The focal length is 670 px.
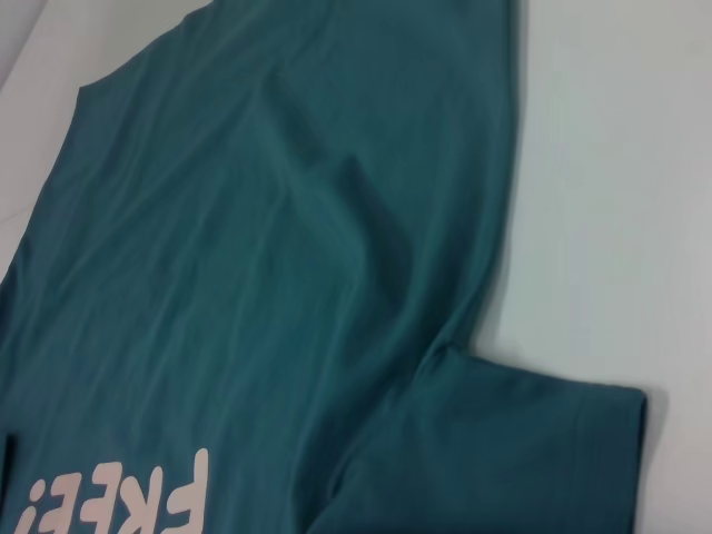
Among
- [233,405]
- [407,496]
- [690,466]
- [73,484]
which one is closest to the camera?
[690,466]

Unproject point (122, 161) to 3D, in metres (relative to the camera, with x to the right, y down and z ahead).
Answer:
(-0.206, -0.094, 0.582)

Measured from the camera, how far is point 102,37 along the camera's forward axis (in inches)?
32.79

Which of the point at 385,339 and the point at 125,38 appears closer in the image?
the point at 385,339

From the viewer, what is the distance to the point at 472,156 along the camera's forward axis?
1.029 feet

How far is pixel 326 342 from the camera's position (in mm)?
314

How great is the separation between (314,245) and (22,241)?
1.329ft

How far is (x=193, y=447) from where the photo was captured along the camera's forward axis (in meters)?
0.339

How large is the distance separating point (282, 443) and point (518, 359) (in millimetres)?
115

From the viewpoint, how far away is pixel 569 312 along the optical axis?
24.6 cm

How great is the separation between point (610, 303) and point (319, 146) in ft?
0.705

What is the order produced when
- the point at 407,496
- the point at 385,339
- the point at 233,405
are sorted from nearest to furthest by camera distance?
the point at 407,496 → the point at 385,339 → the point at 233,405

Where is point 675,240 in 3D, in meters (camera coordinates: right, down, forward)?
(0.108, -0.010, 0.235)

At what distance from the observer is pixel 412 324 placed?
0.929ft

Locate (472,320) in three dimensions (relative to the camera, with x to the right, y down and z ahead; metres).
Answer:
(0.044, 0.020, 0.268)

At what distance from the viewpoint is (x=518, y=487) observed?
0.735 ft

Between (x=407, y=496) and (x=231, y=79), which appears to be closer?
(x=407, y=496)

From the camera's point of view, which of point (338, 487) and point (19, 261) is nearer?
point (338, 487)

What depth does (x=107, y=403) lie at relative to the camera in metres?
0.411

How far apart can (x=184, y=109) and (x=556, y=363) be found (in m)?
0.418

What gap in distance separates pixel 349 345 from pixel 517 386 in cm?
8.6

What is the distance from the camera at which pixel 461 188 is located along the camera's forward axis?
30.8cm

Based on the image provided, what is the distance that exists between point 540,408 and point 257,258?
0.202 m
